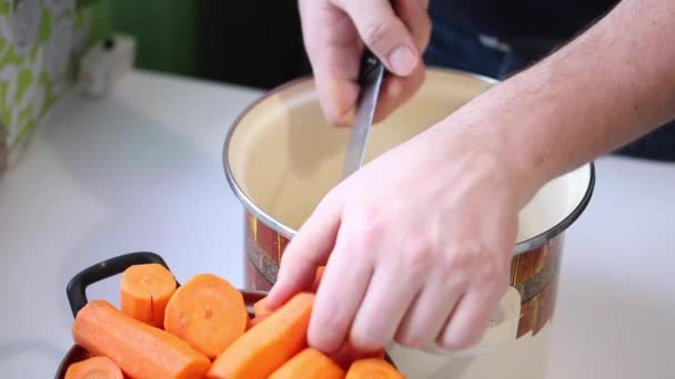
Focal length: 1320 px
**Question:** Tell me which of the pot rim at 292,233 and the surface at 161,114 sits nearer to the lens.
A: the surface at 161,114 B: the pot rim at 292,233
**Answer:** B

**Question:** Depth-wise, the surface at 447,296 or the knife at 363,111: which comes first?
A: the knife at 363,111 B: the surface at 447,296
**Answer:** B

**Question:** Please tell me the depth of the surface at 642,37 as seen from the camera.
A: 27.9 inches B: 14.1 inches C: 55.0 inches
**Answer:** A

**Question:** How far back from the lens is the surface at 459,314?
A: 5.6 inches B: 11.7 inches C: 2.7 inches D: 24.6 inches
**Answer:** D

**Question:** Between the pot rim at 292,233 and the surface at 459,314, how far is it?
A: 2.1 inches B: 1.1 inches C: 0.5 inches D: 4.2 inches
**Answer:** D

